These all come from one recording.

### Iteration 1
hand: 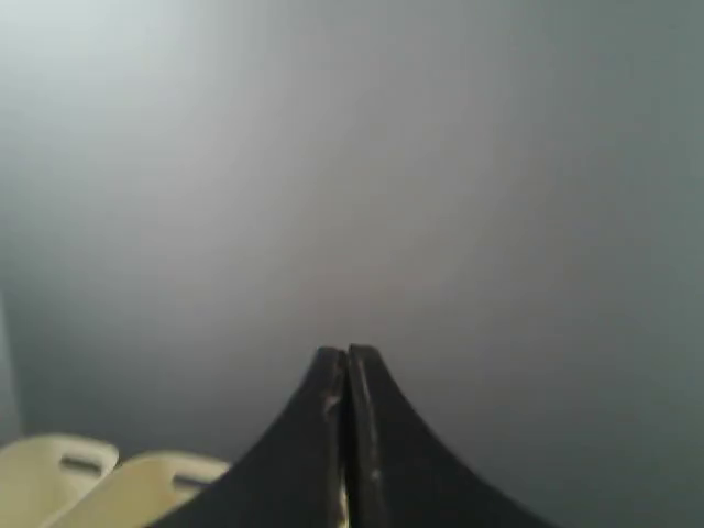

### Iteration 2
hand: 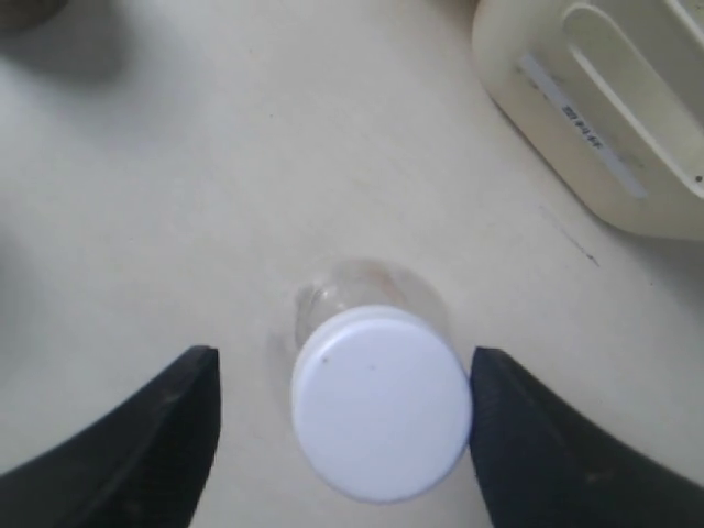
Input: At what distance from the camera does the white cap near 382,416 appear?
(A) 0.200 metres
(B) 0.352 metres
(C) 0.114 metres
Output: (C) 0.114 metres
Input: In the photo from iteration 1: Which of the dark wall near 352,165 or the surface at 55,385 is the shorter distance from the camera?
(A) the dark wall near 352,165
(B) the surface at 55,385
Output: (A) the dark wall near 352,165
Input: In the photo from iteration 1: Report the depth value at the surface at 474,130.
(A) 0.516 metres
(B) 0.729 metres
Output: (B) 0.729 metres
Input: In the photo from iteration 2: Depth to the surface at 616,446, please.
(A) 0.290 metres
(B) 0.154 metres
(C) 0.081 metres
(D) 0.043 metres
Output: (C) 0.081 metres
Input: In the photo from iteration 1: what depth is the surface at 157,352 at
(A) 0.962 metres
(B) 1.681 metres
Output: (A) 0.962 metres
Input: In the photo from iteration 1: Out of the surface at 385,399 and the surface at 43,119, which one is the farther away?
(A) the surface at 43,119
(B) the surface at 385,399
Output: (A) the surface at 43,119
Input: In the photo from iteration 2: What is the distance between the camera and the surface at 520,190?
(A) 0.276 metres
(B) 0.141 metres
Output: (A) 0.276 metres
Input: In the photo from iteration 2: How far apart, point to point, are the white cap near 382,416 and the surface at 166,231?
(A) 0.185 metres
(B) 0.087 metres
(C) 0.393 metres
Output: (A) 0.185 metres
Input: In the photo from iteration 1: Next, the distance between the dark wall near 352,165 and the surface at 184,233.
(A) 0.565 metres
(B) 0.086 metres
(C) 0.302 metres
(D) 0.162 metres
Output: (C) 0.302 metres
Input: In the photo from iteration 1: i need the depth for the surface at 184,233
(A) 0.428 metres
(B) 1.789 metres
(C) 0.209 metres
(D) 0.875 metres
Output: (D) 0.875 metres
